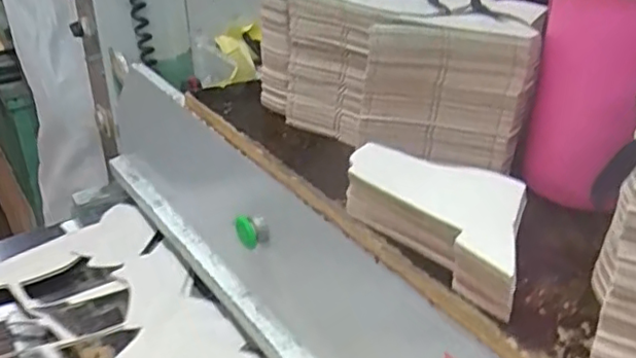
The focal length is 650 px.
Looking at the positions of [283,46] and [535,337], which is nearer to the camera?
[535,337]

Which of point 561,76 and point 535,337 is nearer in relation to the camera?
point 535,337

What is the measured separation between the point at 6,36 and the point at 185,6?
115.7 centimetres

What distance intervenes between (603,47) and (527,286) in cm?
21.3

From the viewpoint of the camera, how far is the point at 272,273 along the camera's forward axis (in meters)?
0.864

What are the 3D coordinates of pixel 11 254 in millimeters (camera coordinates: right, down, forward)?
(-498, 123, 1060)

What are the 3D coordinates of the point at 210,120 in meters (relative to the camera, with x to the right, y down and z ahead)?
(-0.125, -0.067, 0.755)

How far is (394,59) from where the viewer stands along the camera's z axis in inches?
22.69

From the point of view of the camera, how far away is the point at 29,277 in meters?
0.986

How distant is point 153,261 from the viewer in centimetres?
98.6

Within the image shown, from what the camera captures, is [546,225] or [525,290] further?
[546,225]

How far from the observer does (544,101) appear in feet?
1.925

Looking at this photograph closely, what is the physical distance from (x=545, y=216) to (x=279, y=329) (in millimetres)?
342

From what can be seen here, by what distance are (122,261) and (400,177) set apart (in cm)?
57.7

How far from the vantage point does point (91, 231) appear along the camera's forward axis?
41.92 inches

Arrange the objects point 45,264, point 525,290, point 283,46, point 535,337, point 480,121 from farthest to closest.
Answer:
point 45,264, point 283,46, point 480,121, point 525,290, point 535,337

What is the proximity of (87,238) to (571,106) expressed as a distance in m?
0.776

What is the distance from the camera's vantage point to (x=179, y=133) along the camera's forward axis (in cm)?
109.1

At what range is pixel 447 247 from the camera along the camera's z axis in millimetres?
480

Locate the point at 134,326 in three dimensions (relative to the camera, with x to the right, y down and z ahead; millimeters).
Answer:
(-239, 192, 849)

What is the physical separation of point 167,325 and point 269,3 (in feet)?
1.419

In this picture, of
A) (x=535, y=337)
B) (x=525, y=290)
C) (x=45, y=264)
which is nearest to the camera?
(x=535, y=337)

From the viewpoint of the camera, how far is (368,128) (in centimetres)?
61.4
